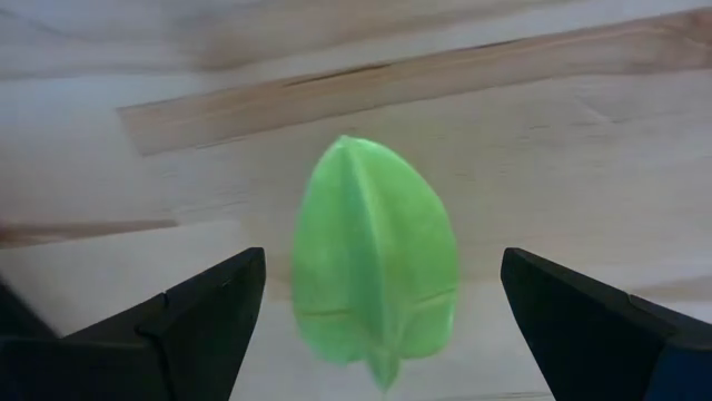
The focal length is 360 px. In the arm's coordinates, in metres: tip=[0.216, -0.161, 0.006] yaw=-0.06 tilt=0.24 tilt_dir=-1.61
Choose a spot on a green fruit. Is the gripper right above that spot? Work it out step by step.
Green fruit: at (374, 262)
Going straight down, the gripper lands at: (391, 266)
Error right in the image: about -0.007 m
Error up in the image: about 0.011 m
Image right, in the arm's axes = (cos(yaw), sin(yaw)) = (cos(-0.06), sin(-0.06)) = (0.998, -0.060)
Image up, in the arm's axes = (-sin(yaw), cos(yaw)) = (0.060, 0.998)
Move = error right * image right + error up * image up = -0.007 * (0.998, -0.060) + 0.011 * (0.060, 0.998) = (-0.006, 0.011) m
Target = tip + move = (0.216, -0.161) + (-0.006, 0.011) = (0.210, -0.150) m
Distance to move = sqrt((-0.006)^2 + 0.011^2) = 0.013 m
Lined up (within 0.02 m)? 0.013 < 0.02, so yes
